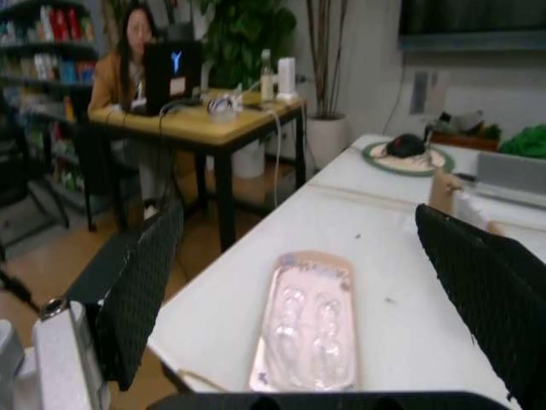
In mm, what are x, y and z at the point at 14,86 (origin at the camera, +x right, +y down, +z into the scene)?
(-2649, -926, 2815)

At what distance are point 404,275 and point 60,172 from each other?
305.5cm

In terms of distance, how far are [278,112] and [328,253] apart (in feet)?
3.396

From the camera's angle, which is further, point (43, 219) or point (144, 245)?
point (43, 219)

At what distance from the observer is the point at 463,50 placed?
6.388 feet

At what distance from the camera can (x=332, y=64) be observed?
2495mm

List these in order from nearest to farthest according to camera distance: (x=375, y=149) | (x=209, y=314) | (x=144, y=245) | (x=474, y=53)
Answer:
(x=144, y=245) → (x=209, y=314) → (x=375, y=149) → (x=474, y=53)

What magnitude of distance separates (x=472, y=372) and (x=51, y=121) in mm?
3142

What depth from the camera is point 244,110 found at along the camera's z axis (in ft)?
4.430

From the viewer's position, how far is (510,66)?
1827 millimetres

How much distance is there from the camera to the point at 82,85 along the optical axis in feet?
6.680

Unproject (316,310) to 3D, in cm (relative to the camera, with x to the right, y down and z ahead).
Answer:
(5.1, 9.0, 32.0)

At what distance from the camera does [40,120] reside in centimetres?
256.8

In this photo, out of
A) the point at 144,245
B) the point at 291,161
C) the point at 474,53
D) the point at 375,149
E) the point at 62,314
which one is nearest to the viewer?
the point at 62,314

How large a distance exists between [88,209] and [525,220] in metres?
2.426

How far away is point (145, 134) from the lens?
4.275ft

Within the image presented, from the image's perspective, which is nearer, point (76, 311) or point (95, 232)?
point (76, 311)

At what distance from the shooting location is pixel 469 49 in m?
1.844

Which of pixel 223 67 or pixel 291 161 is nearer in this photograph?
pixel 223 67

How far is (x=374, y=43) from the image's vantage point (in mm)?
2283

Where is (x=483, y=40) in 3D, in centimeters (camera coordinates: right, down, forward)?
(137.3, -80.7, 177.7)

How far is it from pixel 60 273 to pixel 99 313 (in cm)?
212.9

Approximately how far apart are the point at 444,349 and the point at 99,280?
0.311 metres
